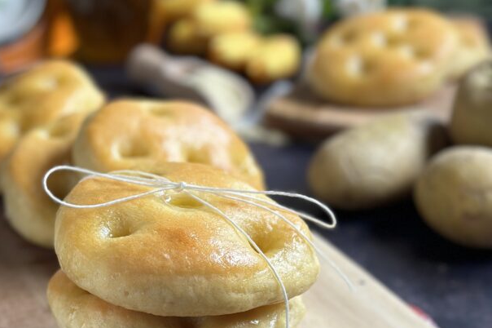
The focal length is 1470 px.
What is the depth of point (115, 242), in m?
0.622
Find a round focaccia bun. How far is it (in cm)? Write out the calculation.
Position in the image: (180, 246)
Endpoints: (58, 233), (318, 263)
Apparent size = √((318 − 58)² + (263 − 233)²) = 262 px
Real size ≈ 11.0 cm
Depth = focal length × real size ÷ apparent size = 1470 × 11.0 ÷ 262 = 61.7 cm
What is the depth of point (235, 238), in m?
0.623
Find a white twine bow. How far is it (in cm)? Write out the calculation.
Position in the image: (222, 192)
Endpoints: (52, 168), (348, 278)
Apparent size = √((348 − 52)² + (278 − 168)²) = 316 px
Real size ≈ 13.8 cm
Depth = focal length × real size ÷ apparent size = 1470 × 13.8 ÷ 316 = 64.2 cm
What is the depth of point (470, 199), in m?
0.792
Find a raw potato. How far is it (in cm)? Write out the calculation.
Position in the image: (375, 161)
Endpoints: (313, 190), (443, 127)
Apparent size = √((443 − 313)² + (190 − 127)²) = 144 px
Real size ≈ 8.3 cm
Depth = focal length × real size ÷ apparent size = 1470 × 8.3 ÷ 144 = 84.7 cm
